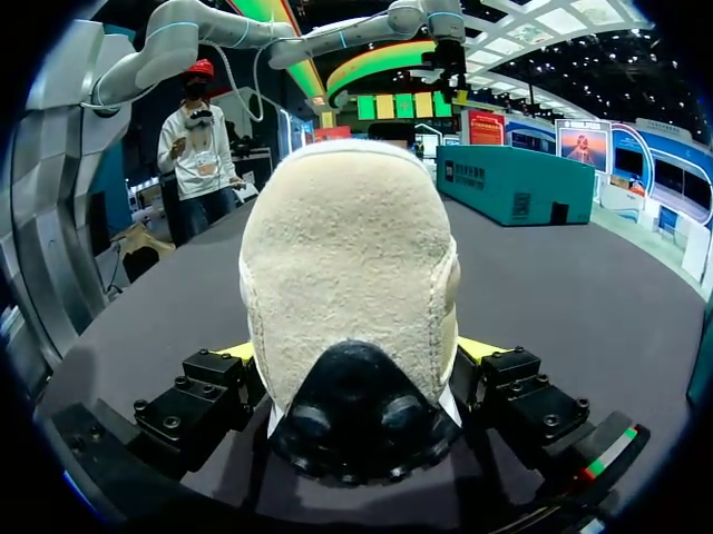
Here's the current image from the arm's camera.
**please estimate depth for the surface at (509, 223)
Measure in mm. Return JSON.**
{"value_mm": 347}

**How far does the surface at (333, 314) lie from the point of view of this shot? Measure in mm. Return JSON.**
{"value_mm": 52}

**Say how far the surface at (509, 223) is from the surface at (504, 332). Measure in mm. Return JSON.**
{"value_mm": 275}

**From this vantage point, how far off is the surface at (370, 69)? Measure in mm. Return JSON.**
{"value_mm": 4834}

